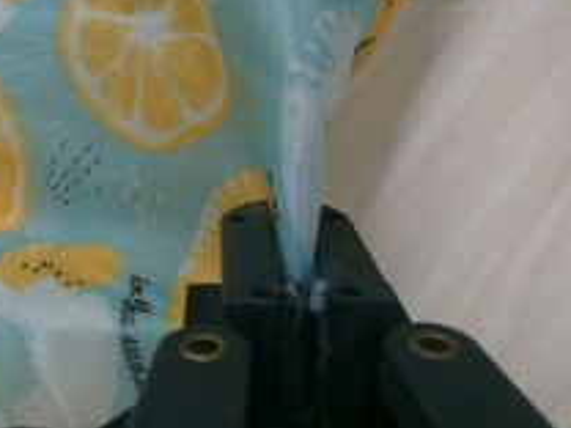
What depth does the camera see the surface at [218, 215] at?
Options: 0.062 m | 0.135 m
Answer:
0.135 m
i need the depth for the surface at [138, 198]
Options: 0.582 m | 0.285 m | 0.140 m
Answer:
0.140 m
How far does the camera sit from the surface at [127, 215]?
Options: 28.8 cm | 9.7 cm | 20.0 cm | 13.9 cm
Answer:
13.9 cm
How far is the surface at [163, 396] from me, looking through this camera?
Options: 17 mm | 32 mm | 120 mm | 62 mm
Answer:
62 mm
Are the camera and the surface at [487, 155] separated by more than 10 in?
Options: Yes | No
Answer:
No
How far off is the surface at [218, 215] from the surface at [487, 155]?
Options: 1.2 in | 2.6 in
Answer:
2.6 in
